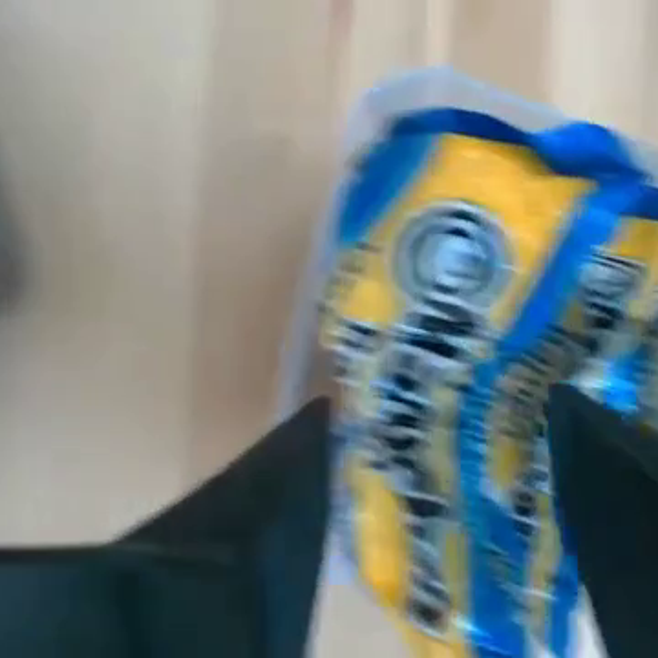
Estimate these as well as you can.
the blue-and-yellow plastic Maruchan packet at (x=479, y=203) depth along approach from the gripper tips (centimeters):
4
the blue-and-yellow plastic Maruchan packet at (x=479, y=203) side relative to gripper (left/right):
right
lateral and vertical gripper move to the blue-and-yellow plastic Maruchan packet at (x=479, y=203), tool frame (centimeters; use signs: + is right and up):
1, 4
